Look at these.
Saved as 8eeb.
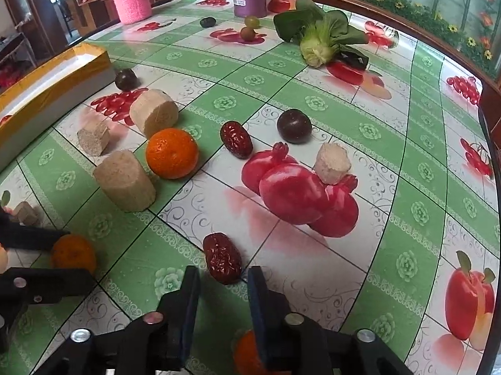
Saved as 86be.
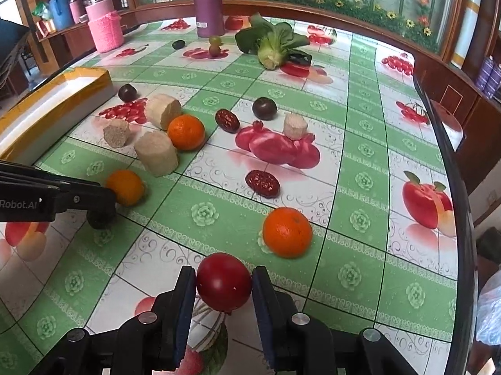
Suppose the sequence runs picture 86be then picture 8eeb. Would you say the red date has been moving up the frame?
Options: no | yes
no
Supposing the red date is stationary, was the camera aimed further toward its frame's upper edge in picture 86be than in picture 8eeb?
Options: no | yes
no
